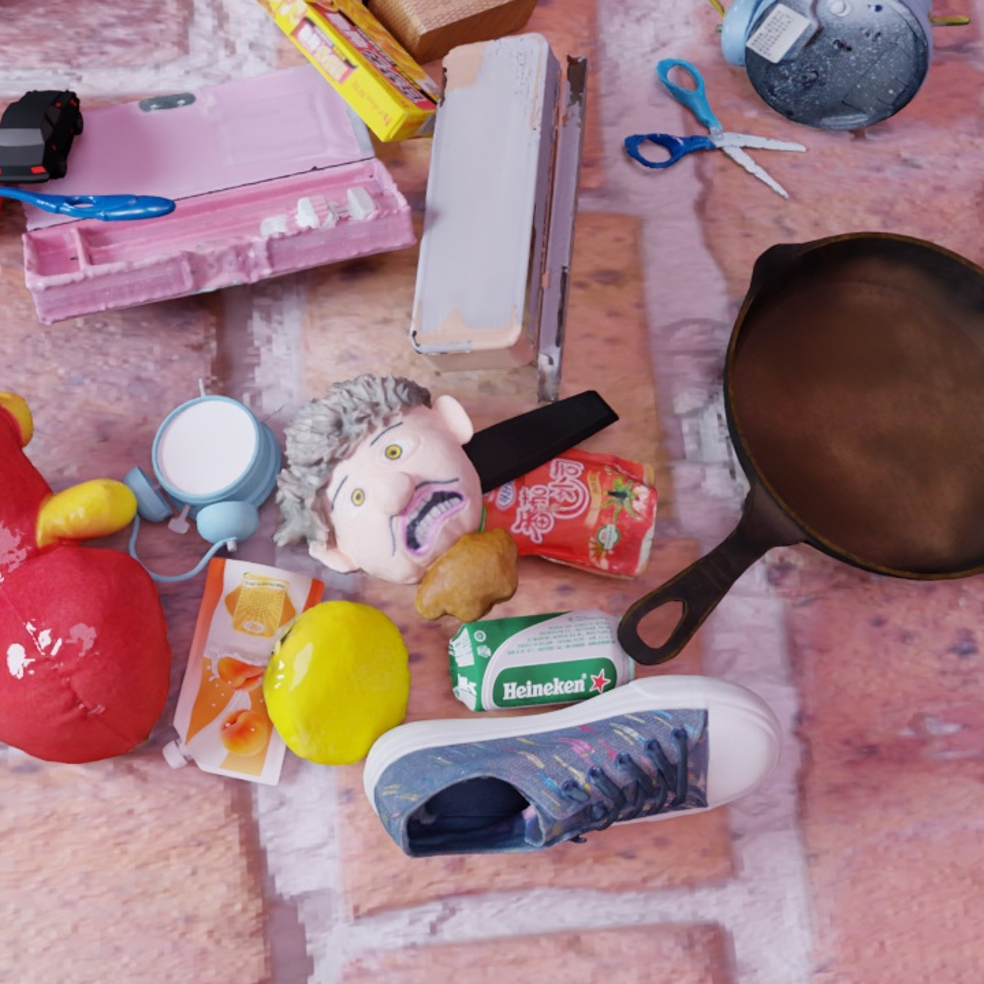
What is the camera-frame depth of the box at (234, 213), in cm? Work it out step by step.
Opposite edges: (23, 264), (398, 188)
Real size parallel to the image plane ~ 24.1 cm
Size in pixels = sqrt((398 - 23)**2 + (264 - 188)**2) = 383 px
Focal length ~ 1250 px
Distance = focal length * real size / size in pixels = 1250 * 24.1 / 383 = 78.7 cm
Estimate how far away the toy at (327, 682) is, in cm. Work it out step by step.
Opposite edges: (337, 600), (337, 766)
Real size parallel to the image plane ~ 9.4 cm
Size in pixels = 766 - 600 = 166 px
Distance = focal length * real size / size in pixels = 1250 * 9.4 / 166 = 70.8 cm
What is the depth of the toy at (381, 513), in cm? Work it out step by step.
Opposite edges: (423, 387), (423, 616)
Real size parallel to the image plane ~ 13.0 cm
Size in pixels = 616 - 387 = 229 px
Distance = focal length * real size / size in pixels = 1250 * 13.0 / 229 = 71.0 cm
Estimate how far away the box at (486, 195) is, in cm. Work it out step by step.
Opposite edges: (516, 34), (486, 368)
Real size parallel to the image plane ~ 20.7 cm
Size in pixels = sqrt((516 - 486)**2 + (368 - 34)**2) = 335 px
Distance = focal length * real size / size in pixels = 1250 * 20.7 / 335 = 77.2 cm
